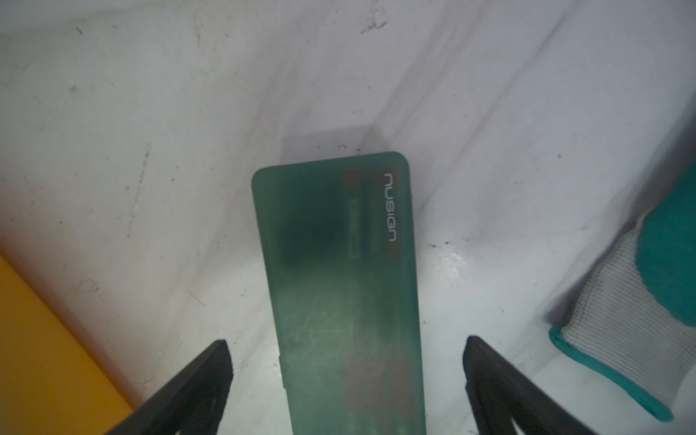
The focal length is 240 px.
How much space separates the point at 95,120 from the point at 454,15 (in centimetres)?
19.4

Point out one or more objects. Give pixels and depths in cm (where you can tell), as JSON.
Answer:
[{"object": "teal glove", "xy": [640, 281]}, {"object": "green case", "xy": [339, 263], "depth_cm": 11.0}]

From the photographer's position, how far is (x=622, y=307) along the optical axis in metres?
0.122

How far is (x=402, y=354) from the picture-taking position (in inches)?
4.48

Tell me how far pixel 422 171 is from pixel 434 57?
50 mm

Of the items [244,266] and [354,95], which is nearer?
[354,95]

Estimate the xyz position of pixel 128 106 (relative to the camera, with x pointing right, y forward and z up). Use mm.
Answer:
(-117, 132, 54)

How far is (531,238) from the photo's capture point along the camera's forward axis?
4.96 inches

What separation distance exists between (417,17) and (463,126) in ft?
0.170

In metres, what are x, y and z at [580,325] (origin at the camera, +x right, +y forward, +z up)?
(0.118, 0.121, -0.053)

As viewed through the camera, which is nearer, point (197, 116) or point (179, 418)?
point (179, 418)

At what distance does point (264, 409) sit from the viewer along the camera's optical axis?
159 millimetres

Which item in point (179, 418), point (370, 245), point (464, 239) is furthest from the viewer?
point (464, 239)

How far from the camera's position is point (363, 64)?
0.390 feet

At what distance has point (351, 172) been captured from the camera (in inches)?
4.01

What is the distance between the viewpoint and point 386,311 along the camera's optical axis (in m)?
0.111

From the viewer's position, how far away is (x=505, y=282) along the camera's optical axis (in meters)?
0.131

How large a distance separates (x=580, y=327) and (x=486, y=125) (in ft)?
0.343
